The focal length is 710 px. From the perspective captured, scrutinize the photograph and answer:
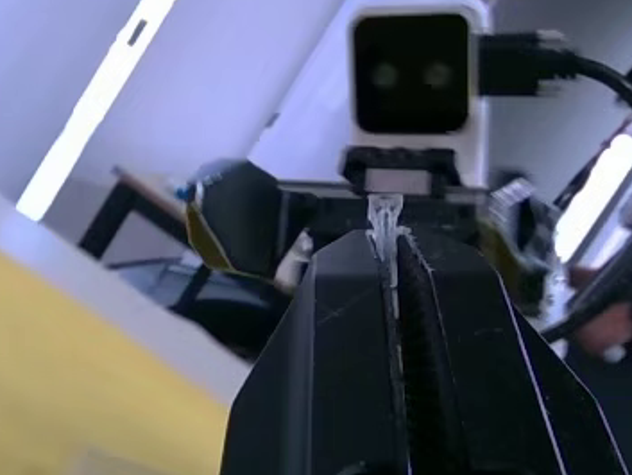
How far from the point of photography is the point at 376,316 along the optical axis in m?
0.073

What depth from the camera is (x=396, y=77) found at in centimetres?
23.7

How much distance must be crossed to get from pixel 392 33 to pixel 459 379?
0.185m

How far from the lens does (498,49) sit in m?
0.232

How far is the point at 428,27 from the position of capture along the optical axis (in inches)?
8.89

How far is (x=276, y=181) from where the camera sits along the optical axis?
0.235 metres

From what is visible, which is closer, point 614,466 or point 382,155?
point 614,466

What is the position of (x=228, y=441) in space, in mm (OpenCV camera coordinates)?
(-8, 19, 66)

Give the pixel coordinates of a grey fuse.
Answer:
(382, 230)

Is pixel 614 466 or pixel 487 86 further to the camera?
pixel 487 86

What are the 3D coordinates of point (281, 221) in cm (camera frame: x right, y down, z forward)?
(-1.1, -0.6, 23.2)

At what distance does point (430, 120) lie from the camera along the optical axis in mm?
238

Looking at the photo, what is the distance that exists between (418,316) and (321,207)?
0.519 ft

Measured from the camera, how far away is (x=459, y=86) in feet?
0.758

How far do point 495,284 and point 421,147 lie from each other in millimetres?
168

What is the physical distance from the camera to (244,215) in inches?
8.43

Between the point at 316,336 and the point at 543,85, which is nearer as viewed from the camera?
the point at 316,336
